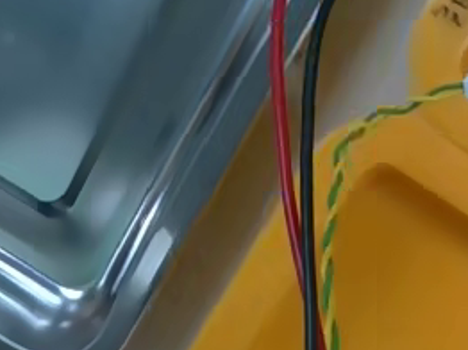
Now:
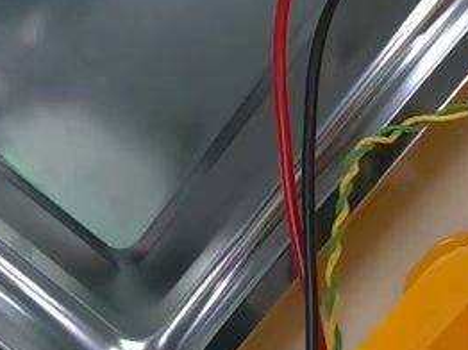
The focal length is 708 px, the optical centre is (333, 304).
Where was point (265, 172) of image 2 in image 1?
[173, 104]
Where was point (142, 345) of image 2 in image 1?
[82, 291]
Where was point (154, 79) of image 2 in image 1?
[56, 29]
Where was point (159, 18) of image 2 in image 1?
out of view
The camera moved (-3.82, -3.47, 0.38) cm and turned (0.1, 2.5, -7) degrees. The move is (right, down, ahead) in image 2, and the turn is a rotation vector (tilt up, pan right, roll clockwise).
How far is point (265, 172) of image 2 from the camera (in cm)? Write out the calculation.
In image 1: (173, 104)
Lens distortion: small
With the camera's turn undone = (173, 104) rotated by (-0.1, -2.5, 7) degrees = (166, 83)
Shift in x = 166 - 265 = -99 px
Pixels from centre = 166 - 333 = -167 px
Depth = (focal length · move right - pixels from centre · move ahead) / shift = (708 · (-3.82) - (-167) · 0.38) / (-99) = (-2704.56 - (-63.46)) / (-99) = -2641.1 / (-99) = 26.7 cm
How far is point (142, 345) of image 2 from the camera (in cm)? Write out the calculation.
In image 1: (82, 291)
Lens distortion: small
With the camera's turn undone = (82, 291) rotated by (-0.1, -2.5, 7) degrees = (50, 259)
Shift in x = 50 - 142 = -92 px
Pixels from centre = 50 - 333 = -283 px
Depth = (focal length · move right - pixels from centre · move ahead) / shift = (708 · (-3.82) - (-283) · 0.38) / (-92) = (-2704.56 - (-107.54)) / (-92) = -2597.02 / (-92) = 28.2 cm
